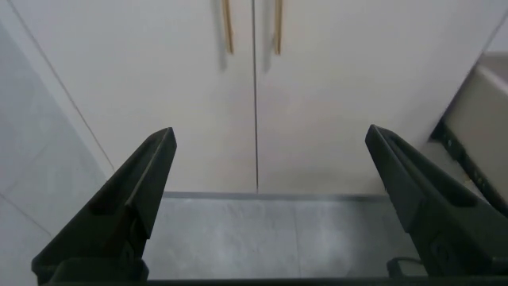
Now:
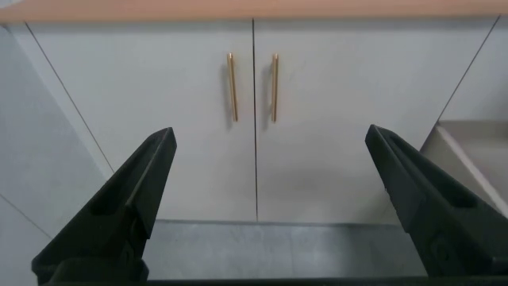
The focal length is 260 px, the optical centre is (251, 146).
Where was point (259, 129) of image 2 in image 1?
[260, 70]
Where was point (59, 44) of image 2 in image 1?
out of view
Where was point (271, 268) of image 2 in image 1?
[273, 246]
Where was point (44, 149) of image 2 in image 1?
out of view
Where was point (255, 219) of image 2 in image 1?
[256, 191]
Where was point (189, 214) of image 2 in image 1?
[180, 185]
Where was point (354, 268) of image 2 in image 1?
[367, 246]
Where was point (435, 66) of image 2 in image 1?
out of view
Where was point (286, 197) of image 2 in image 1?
[291, 162]
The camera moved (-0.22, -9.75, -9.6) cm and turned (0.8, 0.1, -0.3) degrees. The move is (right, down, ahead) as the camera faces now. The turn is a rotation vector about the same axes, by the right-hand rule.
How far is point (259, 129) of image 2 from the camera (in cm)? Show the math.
Same point in image 1: (260, 70)
Lens distortion: small
With the camera's turn undone = (260, 70) rotated by (-0.8, -0.1, 0.3) degrees = (260, 74)
Disparity in y = 74 - 129 = -55 px
Pixels from centre = 74 - 146 = -72 px
Depth = (focal length * move down - pixels from centre * move ahead) / disparity = (260 * (-9.75) - (-72) * (-9.6)) / (-55) = (-2535 - 691.2) / (-55) = -3226.2 / (-55) = 58.7 cm
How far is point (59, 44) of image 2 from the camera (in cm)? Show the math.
Same point in image 1: out of view, so can't triangulate
Depth by eye ≈ 46.1 cm
